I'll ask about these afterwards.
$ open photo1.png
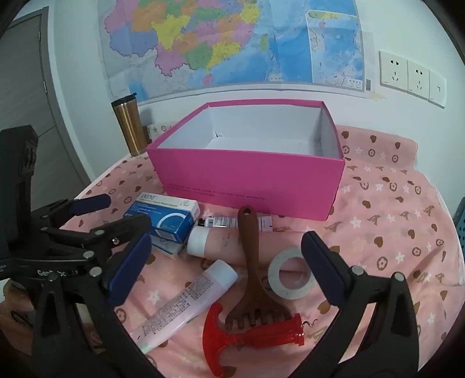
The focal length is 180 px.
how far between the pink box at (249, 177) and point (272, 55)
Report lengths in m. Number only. 0.313
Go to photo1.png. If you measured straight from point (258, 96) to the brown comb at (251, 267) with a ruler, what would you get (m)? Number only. 0.393
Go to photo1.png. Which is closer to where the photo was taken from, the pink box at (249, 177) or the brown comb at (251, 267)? brown comb
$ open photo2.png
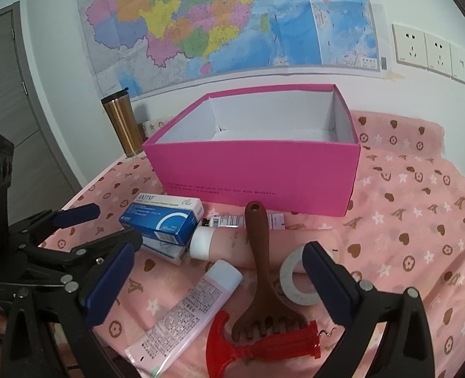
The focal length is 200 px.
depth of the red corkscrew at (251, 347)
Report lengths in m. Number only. 0.132
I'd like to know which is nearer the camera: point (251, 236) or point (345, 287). point (345, 287)
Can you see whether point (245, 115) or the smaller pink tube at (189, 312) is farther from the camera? point (245, 115)
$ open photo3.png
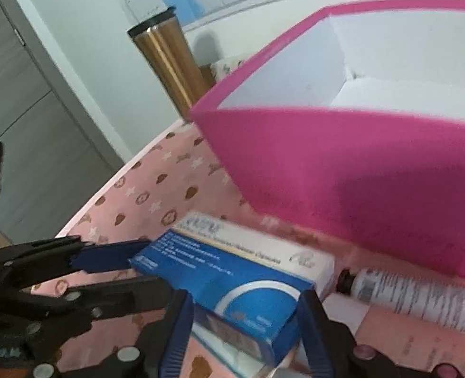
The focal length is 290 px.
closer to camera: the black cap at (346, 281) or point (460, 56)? black cap at (346, 281)
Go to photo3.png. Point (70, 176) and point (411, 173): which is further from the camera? point (70, 176)
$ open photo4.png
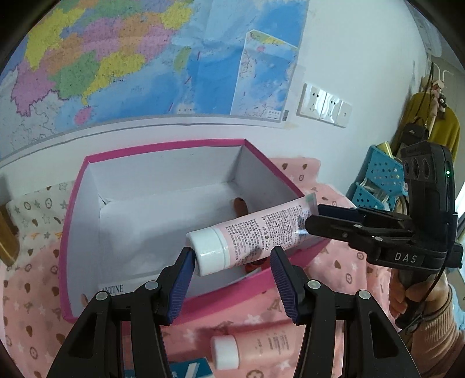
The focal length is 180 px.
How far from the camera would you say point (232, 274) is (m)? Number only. 0.237
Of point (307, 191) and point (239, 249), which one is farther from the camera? point (307, 191)
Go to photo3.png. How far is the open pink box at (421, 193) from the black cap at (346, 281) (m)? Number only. 0.067
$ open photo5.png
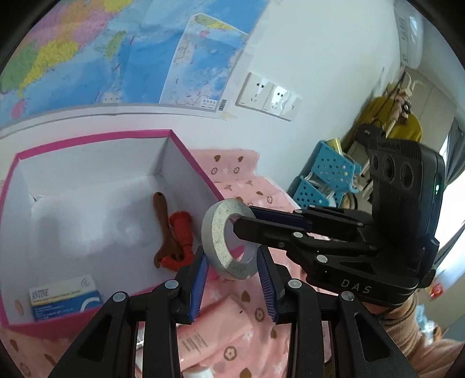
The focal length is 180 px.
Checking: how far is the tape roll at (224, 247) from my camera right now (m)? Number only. 0.115
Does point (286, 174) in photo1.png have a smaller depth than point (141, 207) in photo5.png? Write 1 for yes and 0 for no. 1
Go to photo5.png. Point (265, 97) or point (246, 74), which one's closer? point (246, 74)
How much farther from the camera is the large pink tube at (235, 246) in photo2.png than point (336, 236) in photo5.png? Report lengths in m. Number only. 0.066
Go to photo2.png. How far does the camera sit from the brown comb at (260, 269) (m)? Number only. 0.185
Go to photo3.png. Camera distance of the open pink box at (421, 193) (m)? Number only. 0.111
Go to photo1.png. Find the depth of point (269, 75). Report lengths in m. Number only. 0.366
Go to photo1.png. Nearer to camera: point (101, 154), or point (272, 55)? point (272, 55)
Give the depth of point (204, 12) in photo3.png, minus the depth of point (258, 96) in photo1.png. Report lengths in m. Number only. 0.063
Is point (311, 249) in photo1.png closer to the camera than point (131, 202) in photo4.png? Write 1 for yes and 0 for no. 1
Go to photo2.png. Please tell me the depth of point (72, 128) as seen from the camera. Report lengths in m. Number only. 0.892
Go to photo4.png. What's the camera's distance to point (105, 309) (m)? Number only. 0.051
